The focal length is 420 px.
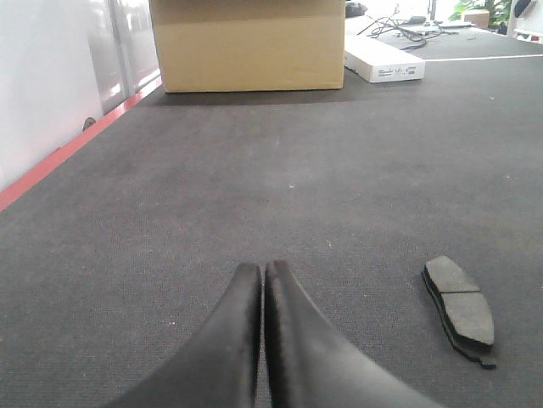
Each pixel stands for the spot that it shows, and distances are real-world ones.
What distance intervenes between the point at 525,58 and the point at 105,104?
1.198 m

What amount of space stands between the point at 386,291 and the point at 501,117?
561 millimetres

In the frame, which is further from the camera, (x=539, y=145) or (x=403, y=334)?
(x=539, y=145)

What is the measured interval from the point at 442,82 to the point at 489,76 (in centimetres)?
14.4

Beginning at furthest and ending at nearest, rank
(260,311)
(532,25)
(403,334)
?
(532,25), (403,334), (260,311)

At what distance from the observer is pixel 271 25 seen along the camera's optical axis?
3.246 ft

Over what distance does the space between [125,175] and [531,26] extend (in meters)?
1.640

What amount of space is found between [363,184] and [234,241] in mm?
203

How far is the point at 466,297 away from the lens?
338 mm

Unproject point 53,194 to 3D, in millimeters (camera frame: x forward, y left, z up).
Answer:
(588, 288, -13)

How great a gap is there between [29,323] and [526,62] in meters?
1.343

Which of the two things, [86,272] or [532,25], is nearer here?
[86,272]

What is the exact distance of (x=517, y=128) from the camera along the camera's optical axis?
2.335 feet

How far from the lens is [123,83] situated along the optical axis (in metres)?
1.129

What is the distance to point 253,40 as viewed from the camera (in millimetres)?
1008

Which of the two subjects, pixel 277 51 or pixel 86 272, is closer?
pixel 86 272

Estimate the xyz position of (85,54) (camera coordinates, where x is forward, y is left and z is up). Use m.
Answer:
(0.925, 0.384, 0.284)

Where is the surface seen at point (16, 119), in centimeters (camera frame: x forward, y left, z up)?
(67.8, 39.1, 10.5)

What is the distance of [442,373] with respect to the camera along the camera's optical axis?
292 mm

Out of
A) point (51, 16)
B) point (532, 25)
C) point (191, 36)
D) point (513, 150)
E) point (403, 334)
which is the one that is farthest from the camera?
point (532, 25)

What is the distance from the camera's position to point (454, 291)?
0.344 metres

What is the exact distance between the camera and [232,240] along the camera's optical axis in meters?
0.455

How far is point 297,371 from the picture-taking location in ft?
0.236
